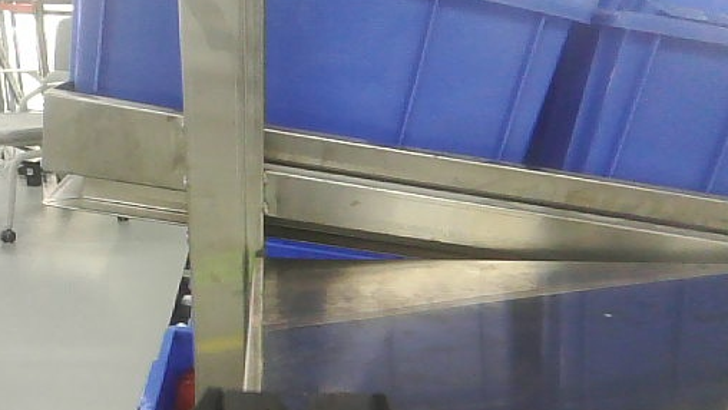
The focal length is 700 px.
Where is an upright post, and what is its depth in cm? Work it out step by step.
Position in the image: (222, 177)
Edge pixels: (188, 179), (262, 179)
Span in pixels = 262 - 188 = 74 px
Real span ≈ 6.1 cm
Distance = focal length · real span / span in pixels = 700 · 6.1 / 74 = 57.7 cm
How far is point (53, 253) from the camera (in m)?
2.554
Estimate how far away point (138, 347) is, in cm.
193.4
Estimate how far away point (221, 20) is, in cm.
53.6
